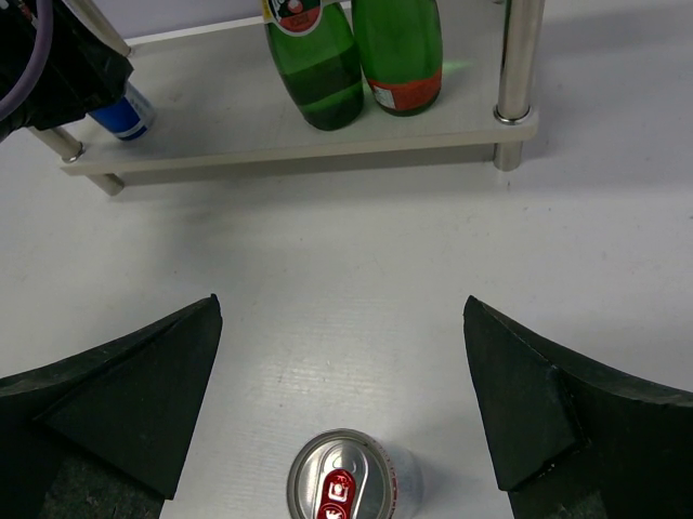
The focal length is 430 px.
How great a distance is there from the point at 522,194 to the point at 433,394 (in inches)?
7.76

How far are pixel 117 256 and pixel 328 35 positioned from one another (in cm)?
33.6

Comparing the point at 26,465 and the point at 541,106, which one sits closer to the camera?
the point at 26,465

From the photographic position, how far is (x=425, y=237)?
15.42 inches

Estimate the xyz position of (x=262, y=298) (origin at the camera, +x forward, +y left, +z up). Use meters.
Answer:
(0.403, 0.088, -0.040)

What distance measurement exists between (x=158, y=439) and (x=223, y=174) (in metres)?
0.42

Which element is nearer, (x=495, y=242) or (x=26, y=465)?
(x=26, y=465)

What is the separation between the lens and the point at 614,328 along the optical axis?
31.9 cm

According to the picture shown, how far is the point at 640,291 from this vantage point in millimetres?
326

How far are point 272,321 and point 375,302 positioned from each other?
97mm

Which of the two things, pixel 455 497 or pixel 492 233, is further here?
pixel 492 233

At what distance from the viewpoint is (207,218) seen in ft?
1.53

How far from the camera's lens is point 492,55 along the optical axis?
38.7 centimetres

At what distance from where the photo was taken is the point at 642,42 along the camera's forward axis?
433 millimetres

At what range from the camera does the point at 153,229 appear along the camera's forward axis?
18.82 inches

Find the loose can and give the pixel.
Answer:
(344, 487)

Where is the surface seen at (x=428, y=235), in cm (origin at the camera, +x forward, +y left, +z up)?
(39.2, -6.7, 2.0)

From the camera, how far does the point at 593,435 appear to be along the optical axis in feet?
0.22
